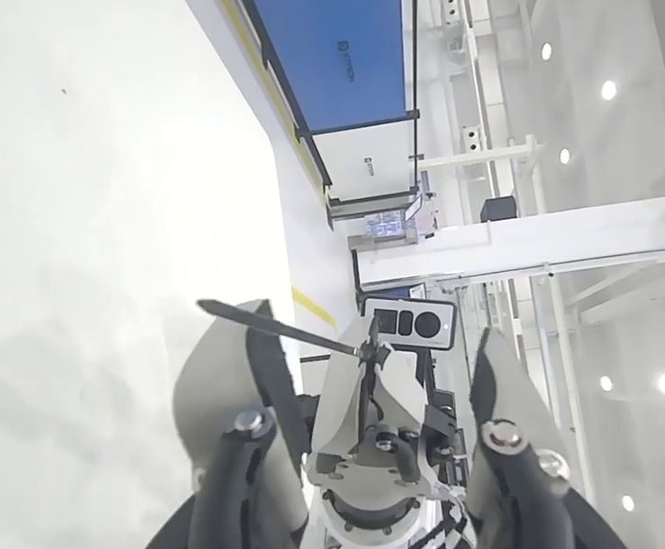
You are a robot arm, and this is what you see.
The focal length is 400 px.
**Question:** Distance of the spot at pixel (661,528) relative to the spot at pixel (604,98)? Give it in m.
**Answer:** Somewhere around 3.790 m.

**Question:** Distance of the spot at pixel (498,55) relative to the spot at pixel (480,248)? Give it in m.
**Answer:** Somewhere around 2.661 m.

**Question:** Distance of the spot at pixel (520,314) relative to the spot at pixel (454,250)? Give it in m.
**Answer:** Somewhere around 1.876 m.

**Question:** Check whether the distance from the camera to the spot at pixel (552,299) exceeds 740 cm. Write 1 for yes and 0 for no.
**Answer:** 0

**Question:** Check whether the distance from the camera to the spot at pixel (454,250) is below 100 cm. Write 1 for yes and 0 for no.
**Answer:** 0

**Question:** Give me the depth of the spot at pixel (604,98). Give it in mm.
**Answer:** 3469 mm or so.

